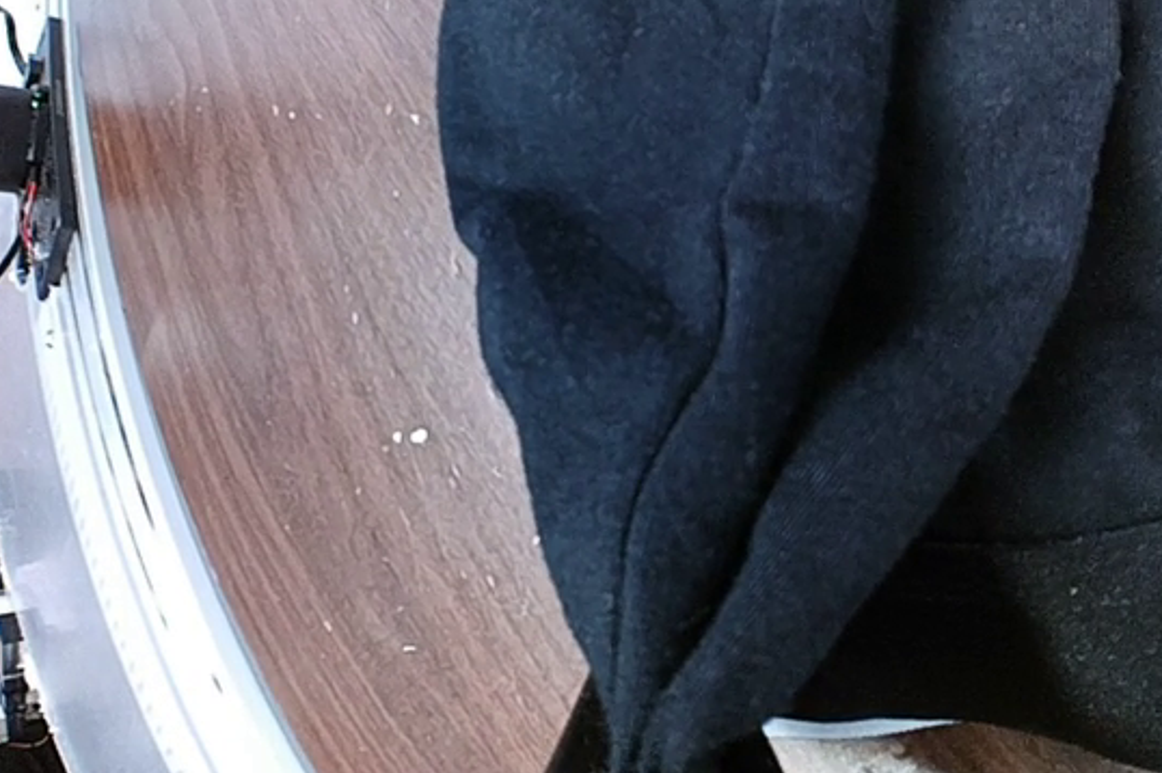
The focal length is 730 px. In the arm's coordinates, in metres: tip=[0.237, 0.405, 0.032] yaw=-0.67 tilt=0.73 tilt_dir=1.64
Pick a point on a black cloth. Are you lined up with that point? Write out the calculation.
Black cloth: pixel (869, 193)
Spot straight below the gripper: (722, 636)
Offset right in the picture ≈ 0.033 m
Offset up in the picture ≈ 0.062 m
Picture right, in the arm's axes = (cos(yaw), sin(yaw)) = (cos(-0.67), sin(-0.67)) = (0.784, -0.621)
Picture up, in the arm's axes = (-sin(yaw), cos(yaw)) = (0.621, 0.784)
Move = offset right * picture right + offset up * picture up = 0.033 * (0.784, -0.621) + 0.062 * (0.621, 0.784) = (0.064, 0.028) m
New position = tip + move = (0.237, 0.405) + (0.064, 0.028) = (0.301, 0.433) m
Length of the move = sqrt(0.064^2 + 0.028^2) = 0.070 m
Lined up (within 0.02 m)? 0.070 >= 0.02, so no
